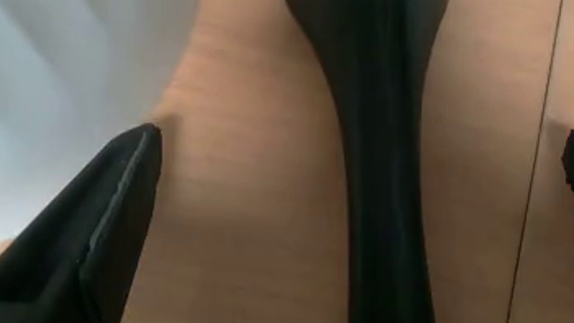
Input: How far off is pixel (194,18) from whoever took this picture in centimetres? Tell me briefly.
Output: Close to 15.1 cm.
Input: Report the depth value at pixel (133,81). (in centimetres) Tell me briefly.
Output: Maybe 13.7 cm.
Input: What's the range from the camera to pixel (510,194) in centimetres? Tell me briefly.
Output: It's 12.5 cm away.
